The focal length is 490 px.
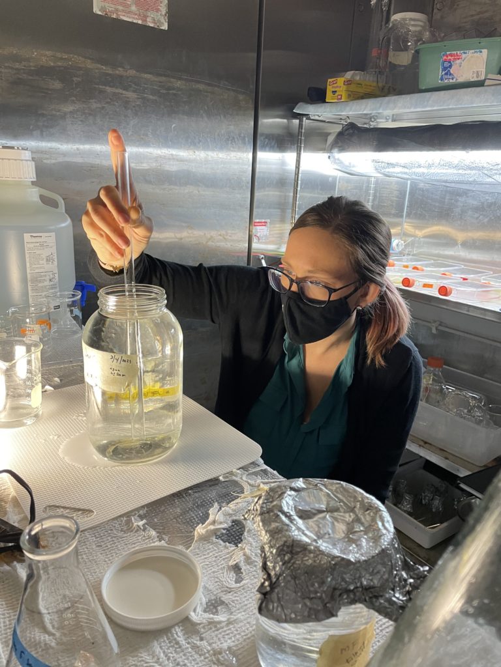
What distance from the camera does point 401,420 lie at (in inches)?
47.6

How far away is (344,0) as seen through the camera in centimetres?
197

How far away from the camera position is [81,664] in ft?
1.34

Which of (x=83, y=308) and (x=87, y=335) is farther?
(x=83, y=308)

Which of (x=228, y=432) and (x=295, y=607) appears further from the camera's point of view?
(x=228, y=432)

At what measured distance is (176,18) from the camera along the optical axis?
1.60 metres

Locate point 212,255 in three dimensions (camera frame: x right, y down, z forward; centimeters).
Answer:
(-15, -31, 197)

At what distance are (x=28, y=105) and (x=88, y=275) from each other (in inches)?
20.7

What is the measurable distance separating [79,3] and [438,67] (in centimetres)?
108

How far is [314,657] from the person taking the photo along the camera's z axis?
42cm

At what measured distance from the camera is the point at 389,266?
1.94 meters

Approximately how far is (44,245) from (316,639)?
45.1 inches

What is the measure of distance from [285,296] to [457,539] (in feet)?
2.94

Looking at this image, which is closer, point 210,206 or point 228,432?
point 228,432

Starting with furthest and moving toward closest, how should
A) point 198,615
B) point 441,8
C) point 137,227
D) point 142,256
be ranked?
1. point 441,8
2. point 142,256
3. point 137,227
4. point 198,615

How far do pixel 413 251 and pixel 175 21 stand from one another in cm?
121

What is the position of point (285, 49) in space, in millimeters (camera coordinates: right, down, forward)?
(134, -1092, 1874)

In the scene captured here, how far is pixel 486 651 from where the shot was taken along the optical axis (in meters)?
0.28

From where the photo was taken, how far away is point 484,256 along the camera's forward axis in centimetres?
179

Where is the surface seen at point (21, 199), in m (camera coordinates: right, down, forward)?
(-0.61, -0.36, 1.30)

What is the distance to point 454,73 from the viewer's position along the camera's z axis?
4.75ft

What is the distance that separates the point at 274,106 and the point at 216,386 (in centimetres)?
116

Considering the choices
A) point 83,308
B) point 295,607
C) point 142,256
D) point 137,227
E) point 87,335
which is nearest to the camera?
point 295,607
